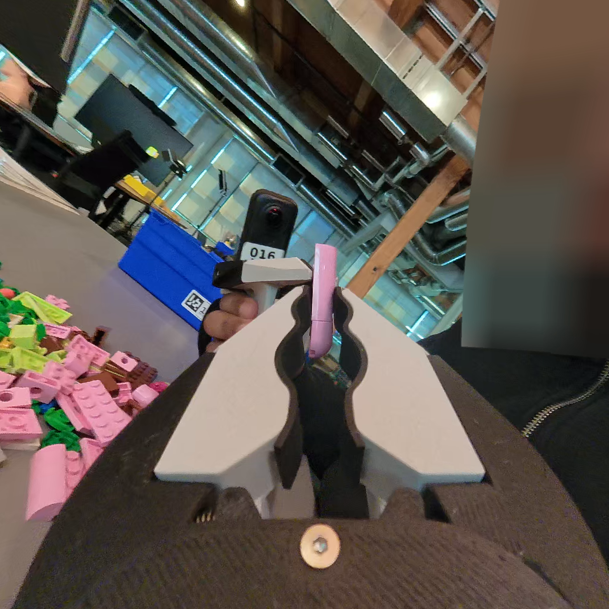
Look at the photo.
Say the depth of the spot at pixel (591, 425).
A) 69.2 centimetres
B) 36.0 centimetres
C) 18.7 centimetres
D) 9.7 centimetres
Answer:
C
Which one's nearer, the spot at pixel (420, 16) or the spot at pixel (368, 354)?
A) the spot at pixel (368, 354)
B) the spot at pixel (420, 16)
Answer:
A
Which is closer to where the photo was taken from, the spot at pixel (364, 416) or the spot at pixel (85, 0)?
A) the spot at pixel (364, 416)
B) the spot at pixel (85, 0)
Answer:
A
